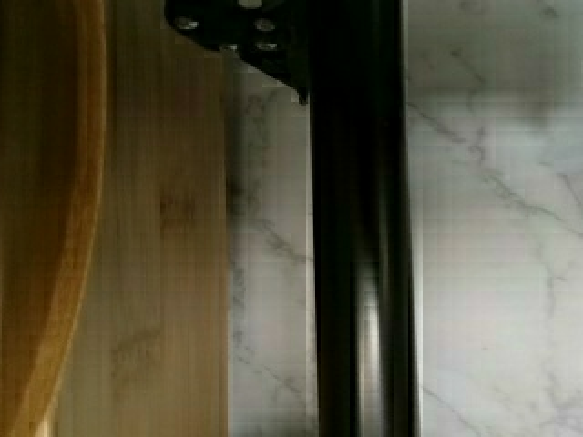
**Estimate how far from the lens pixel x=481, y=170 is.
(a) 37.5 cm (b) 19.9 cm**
b

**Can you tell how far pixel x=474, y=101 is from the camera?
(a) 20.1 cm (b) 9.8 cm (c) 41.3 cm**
a

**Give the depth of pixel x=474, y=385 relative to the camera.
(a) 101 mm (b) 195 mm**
b

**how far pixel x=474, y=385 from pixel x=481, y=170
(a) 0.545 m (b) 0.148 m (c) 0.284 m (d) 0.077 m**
d

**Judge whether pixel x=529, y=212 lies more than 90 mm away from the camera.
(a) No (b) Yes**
b

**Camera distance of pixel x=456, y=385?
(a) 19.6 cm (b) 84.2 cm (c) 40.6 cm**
a

